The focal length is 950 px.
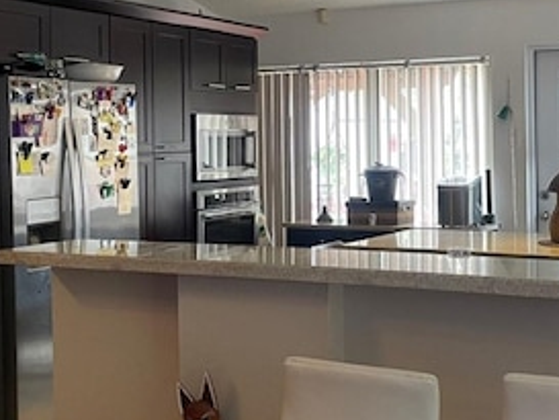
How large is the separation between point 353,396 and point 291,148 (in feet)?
15.6

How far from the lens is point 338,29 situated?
6574 millimetres

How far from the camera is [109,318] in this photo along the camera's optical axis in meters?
2.98

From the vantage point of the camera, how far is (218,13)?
266 inches

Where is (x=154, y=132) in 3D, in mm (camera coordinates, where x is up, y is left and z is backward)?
(436, 693, -5271)

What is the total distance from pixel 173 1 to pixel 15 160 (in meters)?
2.54

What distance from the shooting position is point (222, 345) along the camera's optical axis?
2644 millimetres

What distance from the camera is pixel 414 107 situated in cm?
632

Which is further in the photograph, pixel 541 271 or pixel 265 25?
pixel 265 25

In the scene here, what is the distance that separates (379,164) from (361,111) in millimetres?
423

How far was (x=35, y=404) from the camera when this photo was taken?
425cm

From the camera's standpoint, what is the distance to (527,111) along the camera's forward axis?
19.6ft

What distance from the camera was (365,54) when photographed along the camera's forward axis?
648cm

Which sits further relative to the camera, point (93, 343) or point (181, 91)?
point (181, 91)

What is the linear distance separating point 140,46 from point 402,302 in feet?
10.4

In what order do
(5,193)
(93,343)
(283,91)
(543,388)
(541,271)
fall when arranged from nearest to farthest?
1. (543,388)
2. (541,271)
3. (93,343)
4. (5,193)
5. (283,91)

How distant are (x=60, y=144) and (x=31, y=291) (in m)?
0.67

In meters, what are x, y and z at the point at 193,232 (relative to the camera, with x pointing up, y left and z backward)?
(-0.13, 0.50, -5.58)

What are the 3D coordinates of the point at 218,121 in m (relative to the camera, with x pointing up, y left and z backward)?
(0.54, 0.37, -5.79)

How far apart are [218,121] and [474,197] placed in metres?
1.61

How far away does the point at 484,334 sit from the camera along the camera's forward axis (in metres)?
2.35

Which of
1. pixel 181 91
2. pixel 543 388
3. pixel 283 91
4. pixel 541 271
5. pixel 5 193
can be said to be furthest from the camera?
pixel 283 91

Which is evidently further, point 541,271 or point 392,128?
point 392,128
